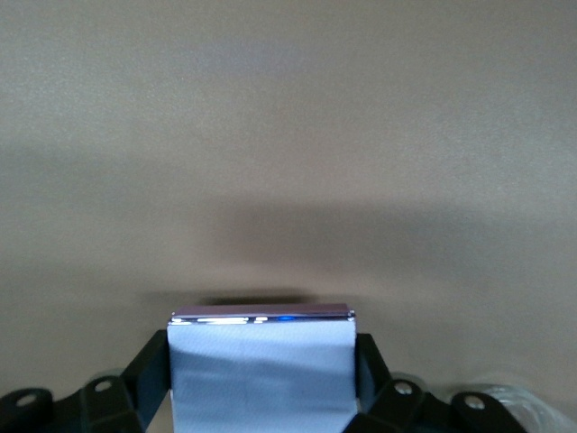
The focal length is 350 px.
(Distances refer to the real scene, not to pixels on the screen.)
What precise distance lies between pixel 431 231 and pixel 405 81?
0.233 feet

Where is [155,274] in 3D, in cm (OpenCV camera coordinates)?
(-6.3, 2.7, 16.3)

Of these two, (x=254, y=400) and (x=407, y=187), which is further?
(x=407, y=187)

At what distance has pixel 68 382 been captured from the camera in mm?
168

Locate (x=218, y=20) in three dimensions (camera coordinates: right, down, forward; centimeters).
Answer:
(-3.1, -8.5, 15.0)

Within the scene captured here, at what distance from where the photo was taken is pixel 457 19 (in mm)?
156

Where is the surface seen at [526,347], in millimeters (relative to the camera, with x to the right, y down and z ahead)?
(123, 68, 180)

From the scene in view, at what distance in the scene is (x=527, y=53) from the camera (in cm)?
16.0

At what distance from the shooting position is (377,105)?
0.159m

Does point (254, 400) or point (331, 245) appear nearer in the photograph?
point (254, 400)

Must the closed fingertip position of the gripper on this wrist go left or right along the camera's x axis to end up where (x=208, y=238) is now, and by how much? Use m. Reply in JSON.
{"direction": "left", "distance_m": 0.027}

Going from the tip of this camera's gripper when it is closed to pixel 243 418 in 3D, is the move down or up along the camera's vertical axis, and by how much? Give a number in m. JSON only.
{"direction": "down", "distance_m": 0.018}

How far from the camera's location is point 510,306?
0.579 ft

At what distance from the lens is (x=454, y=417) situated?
0.323ft

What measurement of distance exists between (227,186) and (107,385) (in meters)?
0.089

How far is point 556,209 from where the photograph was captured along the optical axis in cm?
17.1

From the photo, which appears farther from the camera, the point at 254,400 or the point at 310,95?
the point at 310,95

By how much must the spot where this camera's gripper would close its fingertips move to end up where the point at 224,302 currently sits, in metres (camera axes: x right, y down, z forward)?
(-0.021, -0.019, 0.003)

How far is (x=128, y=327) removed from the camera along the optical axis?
166mm

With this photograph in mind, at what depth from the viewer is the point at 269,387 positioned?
135 mm

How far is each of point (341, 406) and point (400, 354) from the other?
5.5 centimetres

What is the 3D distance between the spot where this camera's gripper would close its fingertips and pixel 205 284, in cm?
4.1

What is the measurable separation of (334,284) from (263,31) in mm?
120

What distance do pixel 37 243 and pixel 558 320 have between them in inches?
10.18
